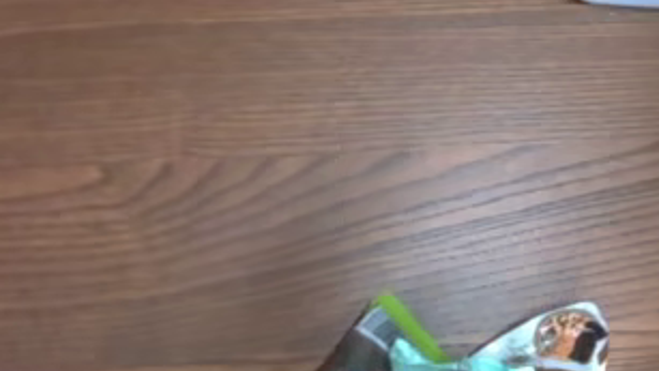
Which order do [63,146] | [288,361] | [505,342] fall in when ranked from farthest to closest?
[63,146] > [288,361] > [505,342]

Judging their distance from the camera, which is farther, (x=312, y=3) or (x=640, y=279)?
(x=312, y=3)

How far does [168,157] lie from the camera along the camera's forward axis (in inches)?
18.10

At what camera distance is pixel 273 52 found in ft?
1.536

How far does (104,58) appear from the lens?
474 mm

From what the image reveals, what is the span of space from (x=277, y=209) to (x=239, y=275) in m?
0.047

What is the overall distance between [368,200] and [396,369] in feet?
0.365

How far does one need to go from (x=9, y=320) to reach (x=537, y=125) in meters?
0.341

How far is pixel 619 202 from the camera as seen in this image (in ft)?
1.428

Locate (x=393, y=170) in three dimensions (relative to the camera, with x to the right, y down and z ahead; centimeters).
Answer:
(4.2, -1.0, 44.9)

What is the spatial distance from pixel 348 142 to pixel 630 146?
7.38 inches

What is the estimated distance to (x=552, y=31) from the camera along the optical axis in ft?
1.506

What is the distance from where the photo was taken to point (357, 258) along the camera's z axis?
1.446ft

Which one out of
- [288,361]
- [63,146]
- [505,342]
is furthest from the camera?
[63,146]

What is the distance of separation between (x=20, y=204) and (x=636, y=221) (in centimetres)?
38.3

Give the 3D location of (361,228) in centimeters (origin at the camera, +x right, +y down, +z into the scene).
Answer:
(2.2, 2.7, 44.4)

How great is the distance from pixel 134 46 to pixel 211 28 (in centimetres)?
4.8

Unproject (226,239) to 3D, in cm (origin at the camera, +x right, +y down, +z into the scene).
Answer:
(-6.0, 3.3, 44.9)

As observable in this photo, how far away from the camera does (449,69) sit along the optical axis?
0.459 meters

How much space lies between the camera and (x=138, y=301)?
1.460 feet

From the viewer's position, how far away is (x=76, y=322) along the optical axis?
1.461 feet

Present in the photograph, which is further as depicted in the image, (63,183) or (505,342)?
(63,183)
